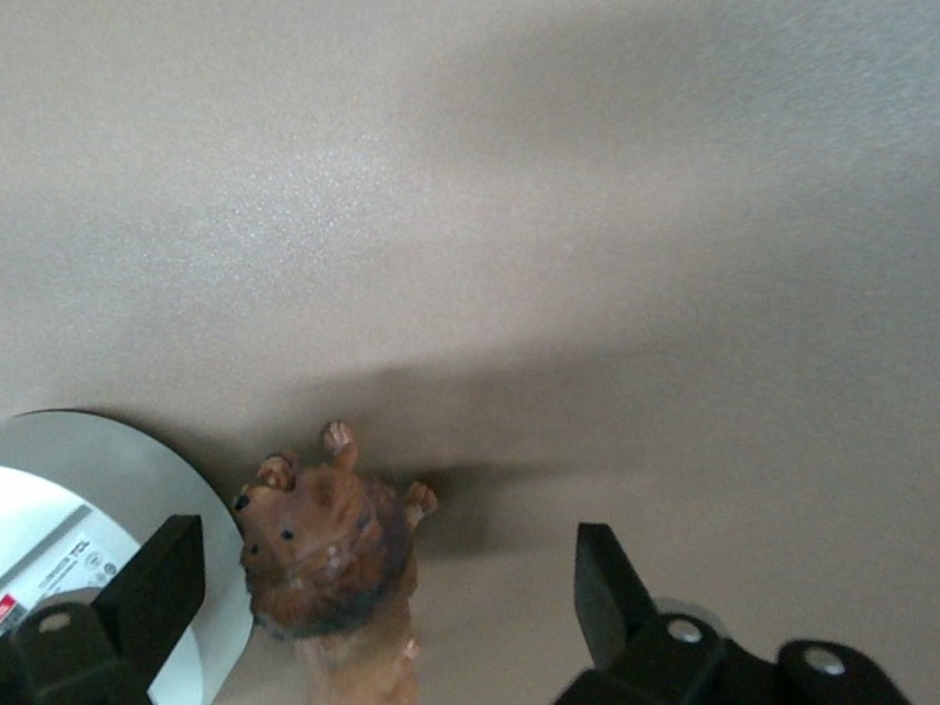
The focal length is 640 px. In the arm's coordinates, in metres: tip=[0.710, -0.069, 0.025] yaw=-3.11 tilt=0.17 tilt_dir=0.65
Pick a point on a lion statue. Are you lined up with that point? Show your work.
Lion statue: at (331, 556)
Spot straight below the gripper: (390, 559)
Error right in the image ≈ -0.004 m
Error up in the image ≈ 0.022 m
Image right, in the arm's axes = (cos(yaw), sin(yaw)) = (cos(-3.11), sin(-3.11)) = (-1.000, -0.032)
Image up, in the arm's axes = (-sin(yaw), cos(yaw)) = (0.032, -1.000)
Move = error right · image right + error up · image up = -0.004 · (-1.000, -0.032) + 0.022 · (0.032, -1.000) = (0.005, -0.022) m
Target = tip + move = (0.710, -0.069) + (0.005, -0.022) = (0.715, -0.091) m
Length of the move = √(0.005² + (-0.022)²) = 0.023 m
Lined up (within 0.02 m)? 0.023 ≥ 0.02, so no
